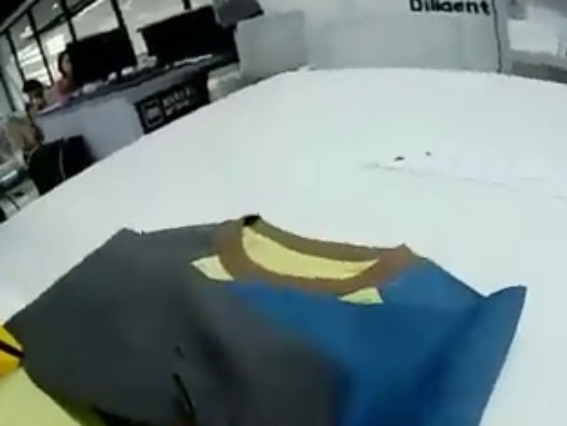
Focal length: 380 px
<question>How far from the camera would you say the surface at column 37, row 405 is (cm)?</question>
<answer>The depth is 16.2 centimeters.</answer>
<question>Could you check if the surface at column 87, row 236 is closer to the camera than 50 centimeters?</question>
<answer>Yes.</answer>
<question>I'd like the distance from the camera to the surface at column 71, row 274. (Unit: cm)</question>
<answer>Depth: 27.3 centimeters.</answer>
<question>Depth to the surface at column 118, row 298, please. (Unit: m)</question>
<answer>Approximately 0.238 meters.</answer>
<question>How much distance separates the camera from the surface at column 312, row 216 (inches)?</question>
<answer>I'd estimate 12.0 inches.</answer>
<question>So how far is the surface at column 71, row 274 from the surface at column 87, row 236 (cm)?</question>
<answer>Just about 8.4 centimeters.</answer>
